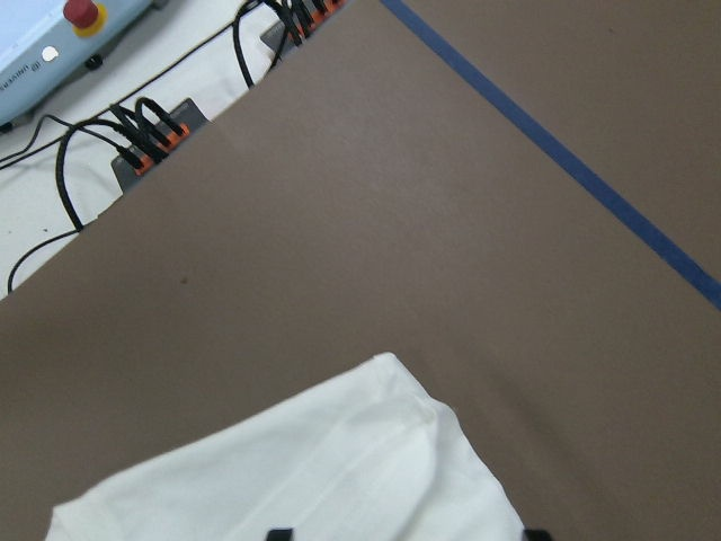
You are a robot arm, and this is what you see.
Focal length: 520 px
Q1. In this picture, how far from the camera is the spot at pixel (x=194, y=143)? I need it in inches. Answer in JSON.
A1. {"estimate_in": 13.7}

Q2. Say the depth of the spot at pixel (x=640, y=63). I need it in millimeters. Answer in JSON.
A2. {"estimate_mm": 298}

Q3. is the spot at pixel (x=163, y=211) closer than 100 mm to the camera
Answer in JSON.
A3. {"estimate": false}

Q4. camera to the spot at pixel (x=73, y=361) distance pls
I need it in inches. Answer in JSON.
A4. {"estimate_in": 12.7}

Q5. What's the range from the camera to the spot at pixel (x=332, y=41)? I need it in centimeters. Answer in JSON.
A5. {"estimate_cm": 34.6}

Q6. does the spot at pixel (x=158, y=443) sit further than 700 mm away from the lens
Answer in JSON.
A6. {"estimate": false}

